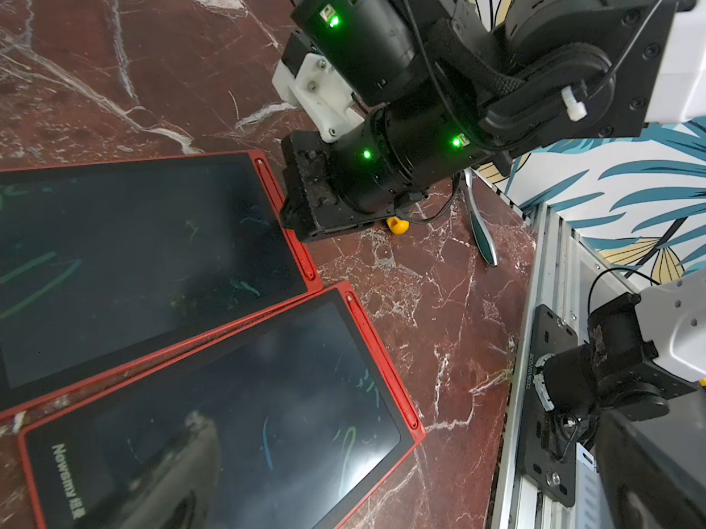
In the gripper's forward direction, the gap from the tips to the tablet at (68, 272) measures 13.7 centimeters.
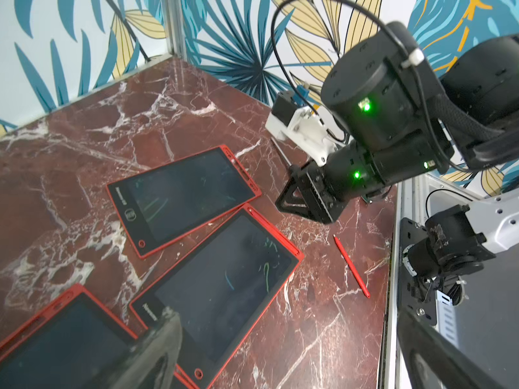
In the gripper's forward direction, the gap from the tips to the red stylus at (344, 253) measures 26.2 centimeters.
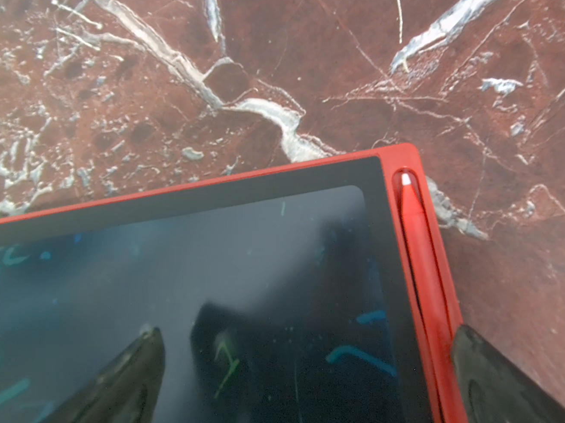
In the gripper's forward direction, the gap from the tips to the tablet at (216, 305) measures 1.6 centimeters.
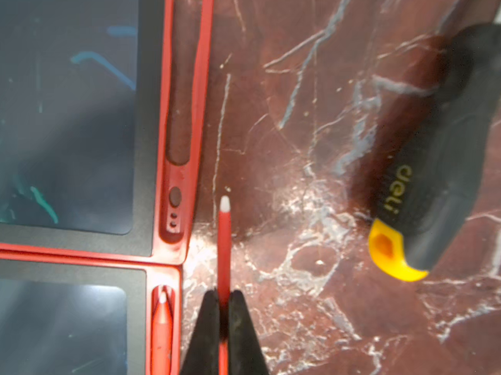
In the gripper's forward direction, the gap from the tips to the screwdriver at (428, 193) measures 1.2 centimeters.
